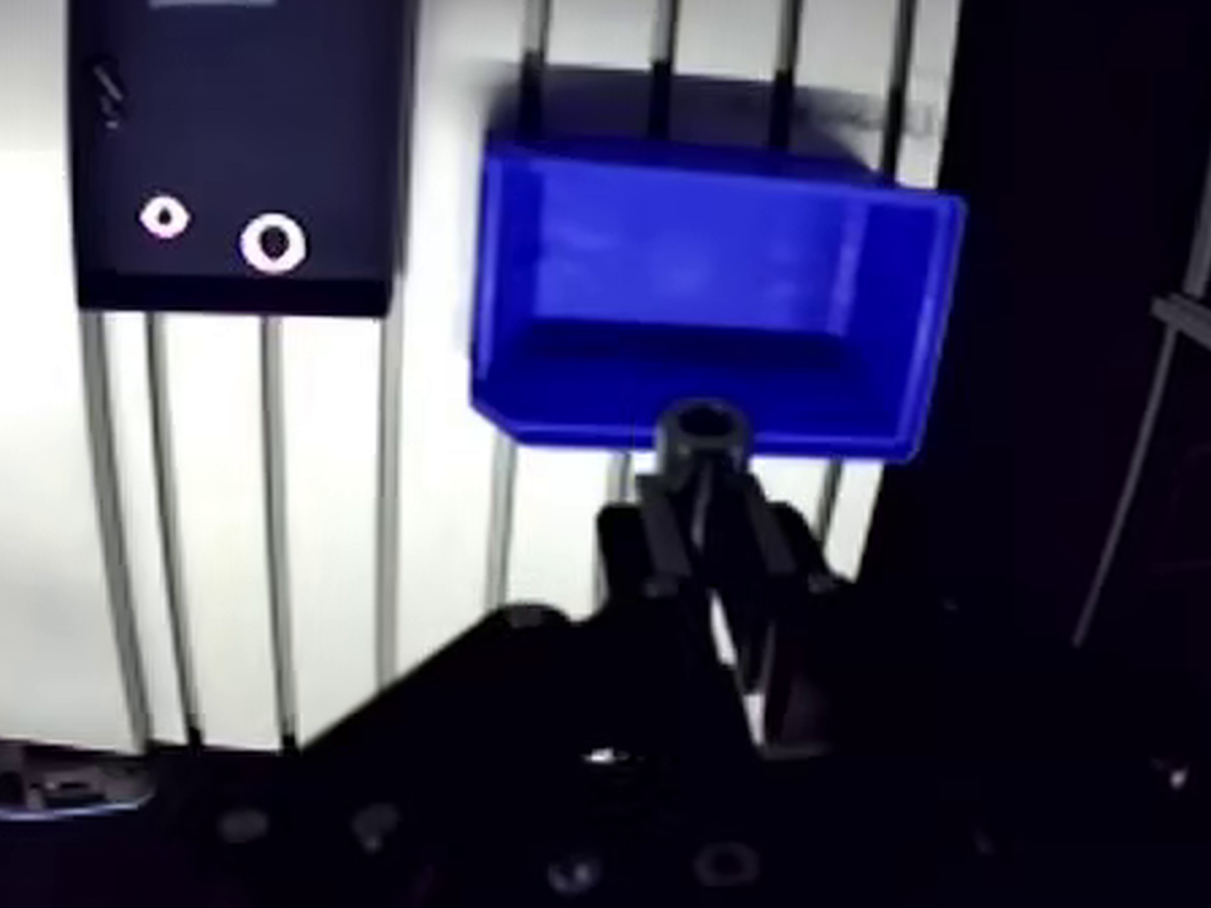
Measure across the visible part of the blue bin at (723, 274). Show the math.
Actual span ≈ 17.4 cm
Edges: (476, 287), (946, 311)
Span in the image = sqrt((946 - 476)^2 + (311 - 287)^2) = 471 px
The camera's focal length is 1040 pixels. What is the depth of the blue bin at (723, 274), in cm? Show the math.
Distance = focal length * actual span / span in the image = 1040 * 17.4 / 471 = 38.4 cm
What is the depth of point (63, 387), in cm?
41.3
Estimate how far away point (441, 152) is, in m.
0.40
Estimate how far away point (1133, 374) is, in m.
1.50
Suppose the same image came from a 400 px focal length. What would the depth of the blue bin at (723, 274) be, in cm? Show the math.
Distance = focal length * actual span / span in the image = 400 * 17.4 / 471 = 14.8 cm
